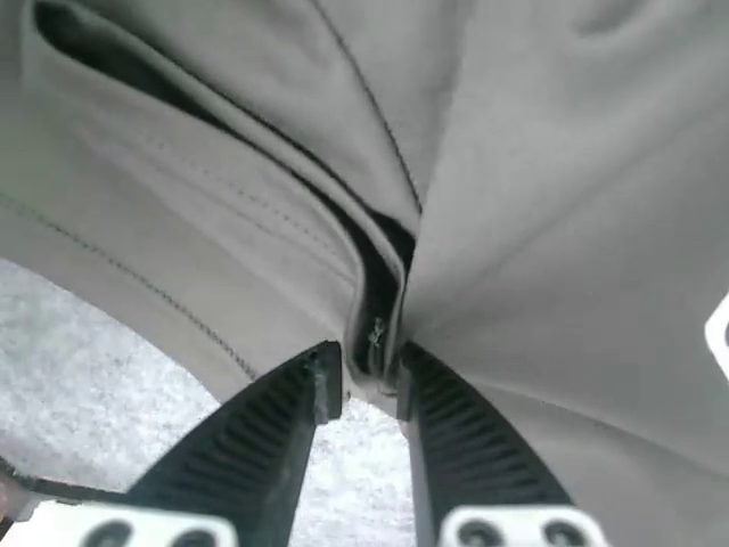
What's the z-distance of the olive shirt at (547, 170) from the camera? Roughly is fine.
Around 11cm.

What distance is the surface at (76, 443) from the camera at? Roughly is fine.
Around 21cm.

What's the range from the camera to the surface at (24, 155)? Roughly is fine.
Around 12cm.

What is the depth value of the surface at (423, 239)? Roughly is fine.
Around 12cm.

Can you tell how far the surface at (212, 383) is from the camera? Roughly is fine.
Around 16cm.

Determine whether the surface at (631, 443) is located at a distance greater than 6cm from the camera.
Yes.

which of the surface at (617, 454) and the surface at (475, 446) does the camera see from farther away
The surface at (617, 454).

